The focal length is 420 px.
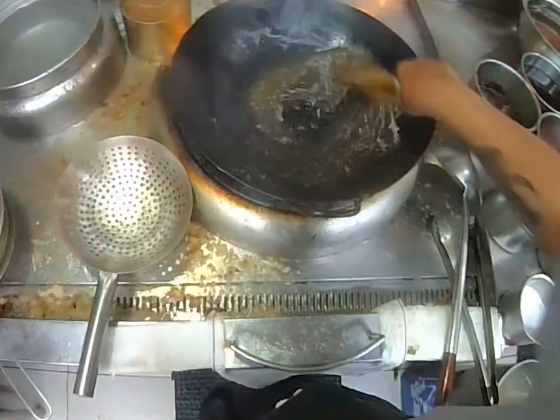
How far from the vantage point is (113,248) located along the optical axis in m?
0.68

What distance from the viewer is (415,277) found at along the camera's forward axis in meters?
0.81

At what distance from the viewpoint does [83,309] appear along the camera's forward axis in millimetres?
698

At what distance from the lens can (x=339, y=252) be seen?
31.83 inches

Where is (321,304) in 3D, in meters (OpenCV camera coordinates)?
(0.080, 0.173, 0.763)

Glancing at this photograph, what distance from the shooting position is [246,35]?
75.1 cm

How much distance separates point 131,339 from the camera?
2.073 feet

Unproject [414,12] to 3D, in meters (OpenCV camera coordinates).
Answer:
(0.386, -0.544, 1.029)

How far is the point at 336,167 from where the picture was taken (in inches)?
27.31

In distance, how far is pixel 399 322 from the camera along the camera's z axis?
66.9 cm

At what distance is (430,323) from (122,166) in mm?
606

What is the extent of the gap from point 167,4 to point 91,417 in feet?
4.30

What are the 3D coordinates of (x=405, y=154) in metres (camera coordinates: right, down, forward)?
(0.206, -0.091, 0.660)

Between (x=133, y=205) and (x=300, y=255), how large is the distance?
32.0 cm

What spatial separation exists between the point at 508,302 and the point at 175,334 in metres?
0.65

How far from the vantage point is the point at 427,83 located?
48.2cm
